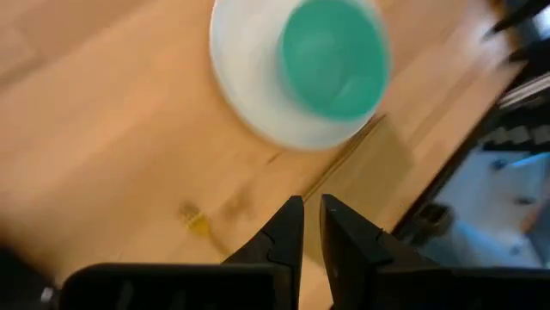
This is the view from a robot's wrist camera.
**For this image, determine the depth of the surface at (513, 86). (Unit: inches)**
23

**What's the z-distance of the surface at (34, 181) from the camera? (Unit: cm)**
27

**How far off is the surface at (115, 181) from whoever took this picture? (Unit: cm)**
30

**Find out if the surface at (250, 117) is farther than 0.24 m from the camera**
yes

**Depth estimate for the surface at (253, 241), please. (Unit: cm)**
7

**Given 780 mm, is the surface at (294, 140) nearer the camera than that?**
yes

